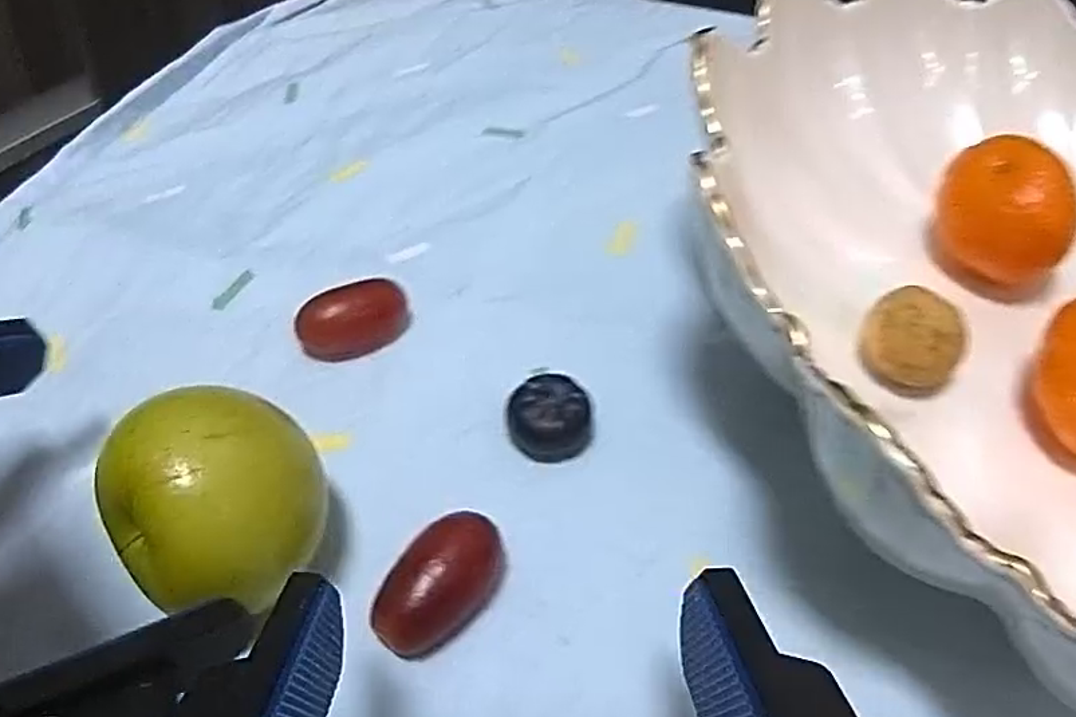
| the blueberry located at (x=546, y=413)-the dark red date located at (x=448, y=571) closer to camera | The dark red date. |
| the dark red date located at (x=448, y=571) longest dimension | 3.3 cm. |
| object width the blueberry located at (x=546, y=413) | 2.0 cm. |
